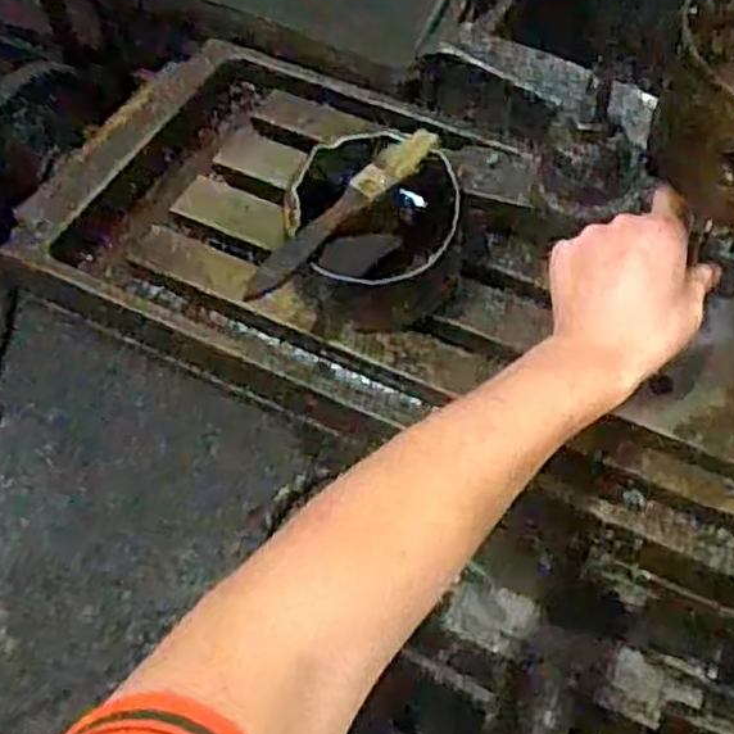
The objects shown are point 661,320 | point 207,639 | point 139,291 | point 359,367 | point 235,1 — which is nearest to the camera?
point 207,639

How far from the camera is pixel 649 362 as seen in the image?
424 mm

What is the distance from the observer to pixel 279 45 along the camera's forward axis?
3.460 ft

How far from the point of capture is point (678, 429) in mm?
462

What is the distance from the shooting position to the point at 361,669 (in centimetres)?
32.0

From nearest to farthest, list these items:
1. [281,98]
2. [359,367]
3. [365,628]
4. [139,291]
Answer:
1. [365,628]
2. [359,367]
3. [139,291]
4. [281,98]

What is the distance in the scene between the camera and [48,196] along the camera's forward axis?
59.3 centimetres

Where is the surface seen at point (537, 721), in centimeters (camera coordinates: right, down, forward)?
(11.2, 22.9, 58.5)

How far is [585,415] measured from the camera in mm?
408

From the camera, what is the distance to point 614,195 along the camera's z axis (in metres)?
0.478

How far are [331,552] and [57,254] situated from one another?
349 millimetres

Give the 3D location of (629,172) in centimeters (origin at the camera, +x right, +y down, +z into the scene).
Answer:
(14.9, -11.0, 47.9)

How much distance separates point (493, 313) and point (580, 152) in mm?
117

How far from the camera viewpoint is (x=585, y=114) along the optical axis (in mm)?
463

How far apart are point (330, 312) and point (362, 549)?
21.6 cm

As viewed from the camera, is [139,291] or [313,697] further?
[139,291]

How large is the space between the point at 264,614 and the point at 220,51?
51.2cm

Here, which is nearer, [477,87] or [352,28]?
[477,87]

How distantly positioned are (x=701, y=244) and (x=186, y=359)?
314 millimetres

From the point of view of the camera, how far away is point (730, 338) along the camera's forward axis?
1.582 ft

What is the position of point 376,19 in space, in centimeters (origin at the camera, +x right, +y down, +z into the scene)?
(1.6, -61.9, 150.4)

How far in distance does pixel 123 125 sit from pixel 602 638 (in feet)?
1.611

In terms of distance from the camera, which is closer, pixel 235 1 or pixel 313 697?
pixel 313 697
